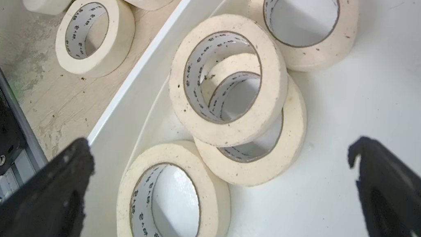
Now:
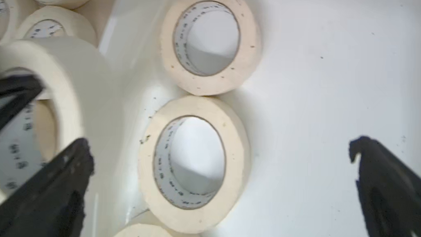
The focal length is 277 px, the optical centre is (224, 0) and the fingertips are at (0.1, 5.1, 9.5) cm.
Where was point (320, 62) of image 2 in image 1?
[419, 85]
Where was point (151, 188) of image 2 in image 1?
[201, 124]
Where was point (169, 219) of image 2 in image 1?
[208, 157]
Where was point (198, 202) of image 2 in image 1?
[238, 157]
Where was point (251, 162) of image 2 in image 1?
[302, 148]
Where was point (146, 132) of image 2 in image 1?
[211, 71]
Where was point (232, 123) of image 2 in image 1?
[299, 101]
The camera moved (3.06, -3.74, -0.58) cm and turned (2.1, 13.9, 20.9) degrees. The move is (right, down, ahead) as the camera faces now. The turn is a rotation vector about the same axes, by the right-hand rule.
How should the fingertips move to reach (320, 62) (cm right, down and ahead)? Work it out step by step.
In image 1: (419, 85)
Lens distortion: small
Without the rotation = (419, 85) rotated by (-2.1, -13.9, -20.9) degrees = (350, 29)
Shift in y = 29 - 62 = -33 px
Pixels from centre = 29 - 0 = 29 px
Depth = (focal length · move down - pixels from centre · move ahead) / shift = (277 · (-3.74) - 29 · (-0.58)) / (-33) = (-1035.98 - (-16.82)) / (-33) = -1019.16 / (-33) = 30.9 cm
Right of the camera ≈ 10.7 cm
Down from the camera ≈ 6.5 cm
Offset = (right, down, depth) - fingertips = (10.7, 6.5, 30.9) - (0.1, 5.1, 9.5) = (10.6, 1.4, 21.4) cm
If I closed now, would that point be between the fingertips? no
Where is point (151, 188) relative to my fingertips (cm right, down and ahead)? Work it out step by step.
In image 1: (201, 124)
Lens distortion: small, but non-square pixels can throw off triangulation
Estimated depth ≈ 28.4 cm
Right of the camera ≈ -7.5 cm
Down from the camera ≈ 18.1 cm
Offset = (right, down, depth) - fingertips = (-7.5, 18.1, 28.4) - (0.1, 5.1, 9.5) = (-7.6, 13.0, 18.9) cm
If I closed now, would that point be between the fingertips? no
